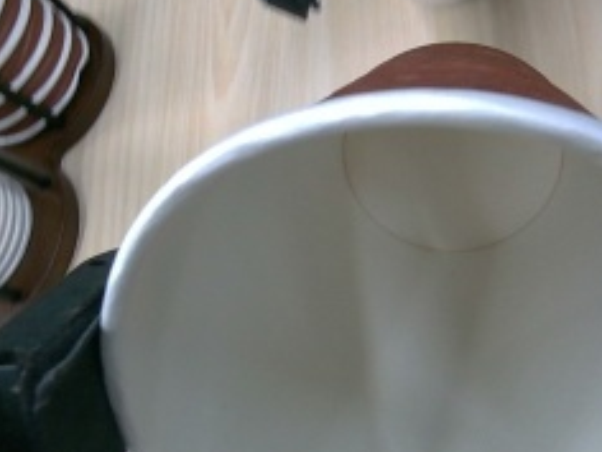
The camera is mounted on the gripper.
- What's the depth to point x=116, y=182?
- 31.9cm.
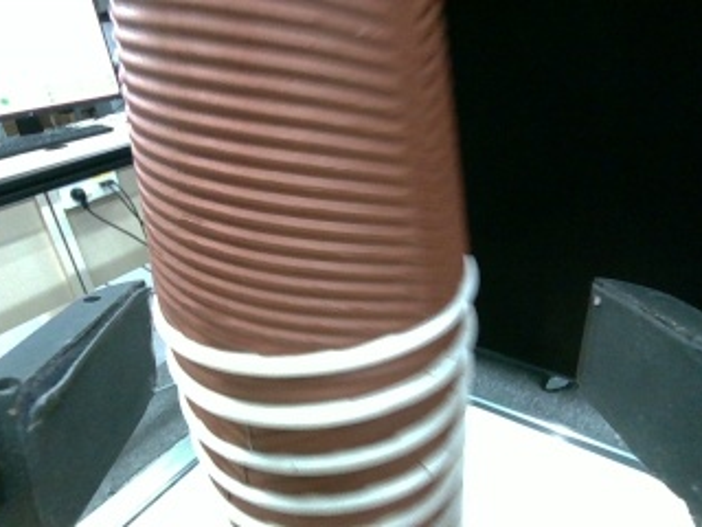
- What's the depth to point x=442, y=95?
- 10.0cm.
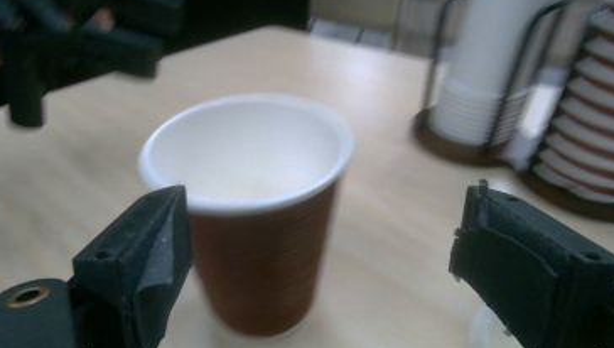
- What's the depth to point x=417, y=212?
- 28.6cm.
